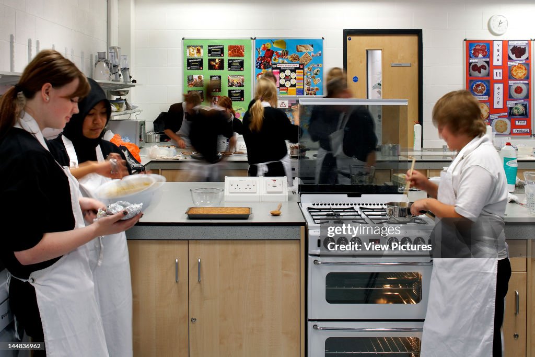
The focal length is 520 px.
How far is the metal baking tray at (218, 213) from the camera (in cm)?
251.8
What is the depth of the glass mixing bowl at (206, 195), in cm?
277.7
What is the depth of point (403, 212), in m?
2.57
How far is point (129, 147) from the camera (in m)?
4.13
